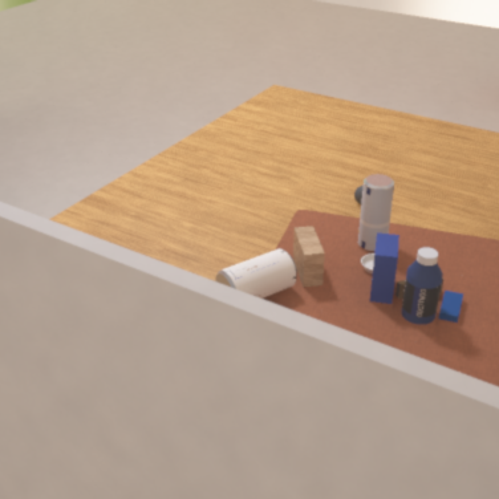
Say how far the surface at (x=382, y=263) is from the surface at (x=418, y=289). about 7 centimeters
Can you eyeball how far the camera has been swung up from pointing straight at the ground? about 57°
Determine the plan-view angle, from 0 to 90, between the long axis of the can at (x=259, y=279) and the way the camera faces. about 57°
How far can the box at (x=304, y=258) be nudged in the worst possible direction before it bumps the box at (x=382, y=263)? about 8 centimeters
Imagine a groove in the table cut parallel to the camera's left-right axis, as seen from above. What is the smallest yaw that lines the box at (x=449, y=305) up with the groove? about 69°
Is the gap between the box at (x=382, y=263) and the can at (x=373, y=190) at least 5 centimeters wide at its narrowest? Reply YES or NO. YES
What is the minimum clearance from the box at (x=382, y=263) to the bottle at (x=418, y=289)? about 2 centimeters
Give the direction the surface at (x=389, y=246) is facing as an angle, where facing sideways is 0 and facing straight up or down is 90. about 90°
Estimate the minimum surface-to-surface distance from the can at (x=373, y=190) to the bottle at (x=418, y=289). about 15 centimeters
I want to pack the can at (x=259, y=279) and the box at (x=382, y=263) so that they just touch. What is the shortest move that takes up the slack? about 12 centimeters
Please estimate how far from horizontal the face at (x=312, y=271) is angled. about 90°
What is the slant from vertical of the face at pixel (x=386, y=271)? about 0°
